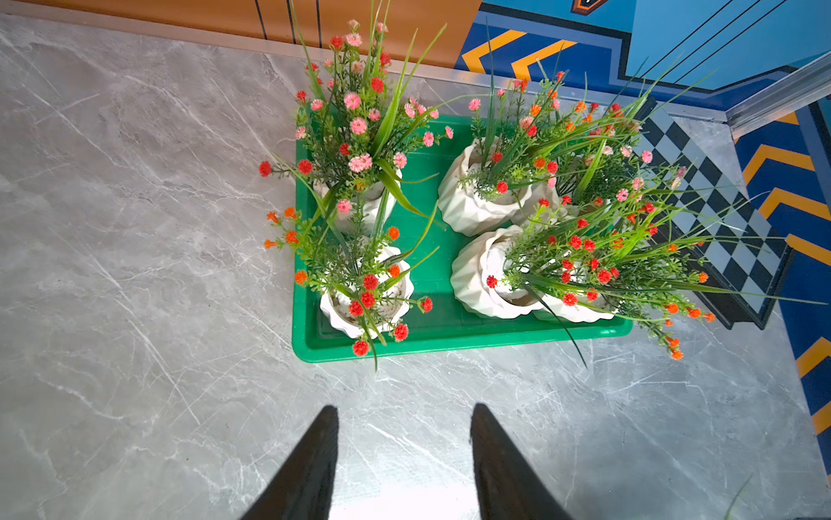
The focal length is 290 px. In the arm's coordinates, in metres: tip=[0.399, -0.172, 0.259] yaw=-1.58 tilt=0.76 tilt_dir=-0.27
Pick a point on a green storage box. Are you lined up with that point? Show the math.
Green storage box: at (450, 342)
Where the gripper would land if it went straight down: (357, 362)
Offset right in the picture ≈ 0.084 m
Offset up in the picture ≈ 0.021 m
Picture right, in the arm's axes = (cos(yaw), sin(yaw)) = (cos(-1.58), sin(-1.58)) = (-0.009, -1.000)
Picture up, in the arm's axes = (-sin(yaw), cos(yaw)) = (1.000, -0.009)
Move = offset right × picture right + offset up × picture up = 0.084 × (-0.009, -1.000) + 0.021 × (1.000, -0.009) = (0.020, -0.084) m
New position = tip + move = (0.399, -0.172) + (0.020, -0.084) = (0.419, -0.256) m
Length of the move = √(0.020² + (-0.084)²) = 0.086 m
Lined up (within 0.02 m)? 0.086 ≥ 0.02, so no
